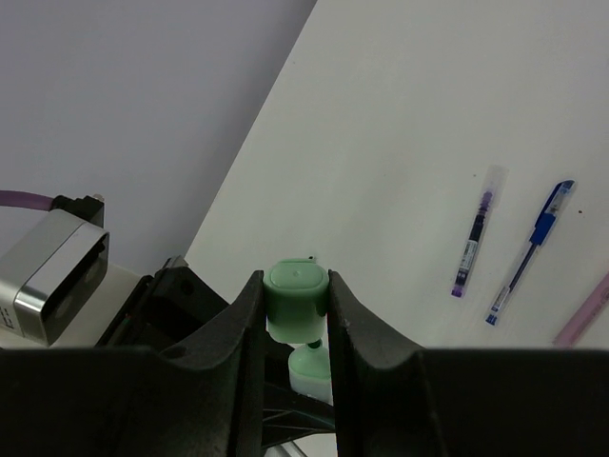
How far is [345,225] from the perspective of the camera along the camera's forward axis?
484mm

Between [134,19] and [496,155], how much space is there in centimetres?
55.7

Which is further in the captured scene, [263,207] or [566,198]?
[263,207]

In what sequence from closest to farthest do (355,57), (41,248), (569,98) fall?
(41,248)
(569,98)
(355,57)

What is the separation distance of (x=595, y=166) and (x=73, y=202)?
0.404m

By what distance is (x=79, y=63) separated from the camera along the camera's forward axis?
0.542m

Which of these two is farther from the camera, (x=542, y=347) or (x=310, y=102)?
(x=310, y=102)

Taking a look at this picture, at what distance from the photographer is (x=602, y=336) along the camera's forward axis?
29.0 cm

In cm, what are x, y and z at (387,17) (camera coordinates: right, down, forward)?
(13.2, -32.8, 57.1)

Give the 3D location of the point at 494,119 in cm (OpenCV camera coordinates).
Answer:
(21.1, -12.1, 40.6)

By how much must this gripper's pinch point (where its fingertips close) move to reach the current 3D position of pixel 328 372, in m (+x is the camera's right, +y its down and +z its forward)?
(0.014, 0.043, 0.017)

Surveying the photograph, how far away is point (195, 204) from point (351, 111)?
0.362 meters

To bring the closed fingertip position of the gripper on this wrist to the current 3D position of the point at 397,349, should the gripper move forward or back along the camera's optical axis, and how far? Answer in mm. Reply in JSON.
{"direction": "back", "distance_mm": 74}

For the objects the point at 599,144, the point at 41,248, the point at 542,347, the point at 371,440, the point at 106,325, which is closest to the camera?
the point at 371,440

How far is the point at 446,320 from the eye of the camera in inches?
14.43

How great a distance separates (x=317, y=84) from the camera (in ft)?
2.037

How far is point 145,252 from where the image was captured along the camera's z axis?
0.698m

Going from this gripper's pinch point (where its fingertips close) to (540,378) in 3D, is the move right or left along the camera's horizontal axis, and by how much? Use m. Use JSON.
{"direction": "right", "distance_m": 0.023}

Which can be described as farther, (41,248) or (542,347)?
(542,347)

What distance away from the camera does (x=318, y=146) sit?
22.35 inches

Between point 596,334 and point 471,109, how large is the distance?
0.864 ft

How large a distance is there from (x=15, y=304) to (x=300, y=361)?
4.39 inches

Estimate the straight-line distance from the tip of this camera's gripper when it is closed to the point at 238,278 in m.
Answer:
0.445

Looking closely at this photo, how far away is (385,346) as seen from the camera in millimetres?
79

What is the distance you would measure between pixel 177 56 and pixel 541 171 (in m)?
0.573

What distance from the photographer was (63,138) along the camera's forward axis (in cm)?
55.8

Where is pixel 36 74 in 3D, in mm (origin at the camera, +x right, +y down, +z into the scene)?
(-372, -216, 514)
